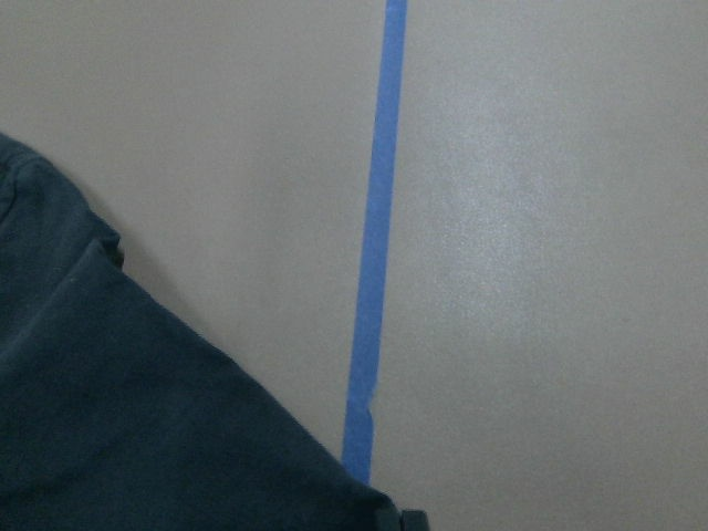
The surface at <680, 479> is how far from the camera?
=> ~15.4 cm.
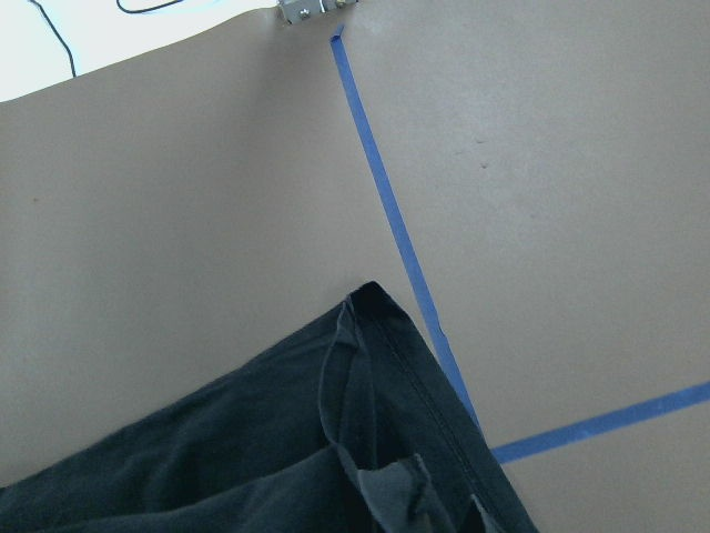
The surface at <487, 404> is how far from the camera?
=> ~32.0 cm.
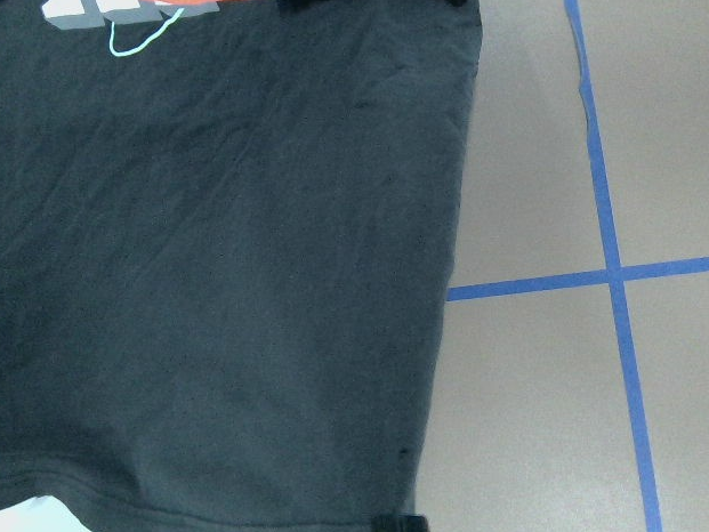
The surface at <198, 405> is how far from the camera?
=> ~37.0 cm.
